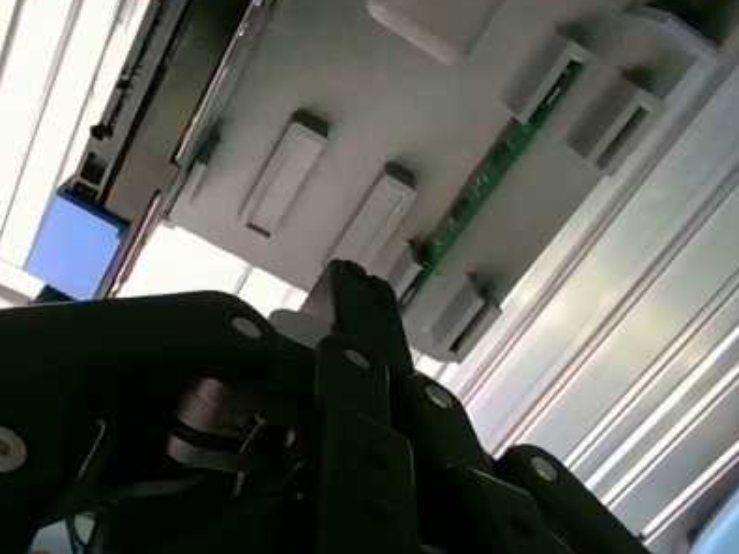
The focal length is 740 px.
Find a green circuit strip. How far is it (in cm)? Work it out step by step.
Location: (515, 139)
Edge pixels: (421, 265), (575, 60)
Size in pixels = √((575 − 421)² + (265 − 60)²) = 256 px
Actual size ≈ 10.5 cm
Distance = focal length × actual size / size in pixels = 740 × 10.5 / 256 = 30.4 cm
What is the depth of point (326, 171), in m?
0.336
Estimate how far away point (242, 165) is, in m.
0.336
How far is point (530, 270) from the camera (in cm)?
36.9
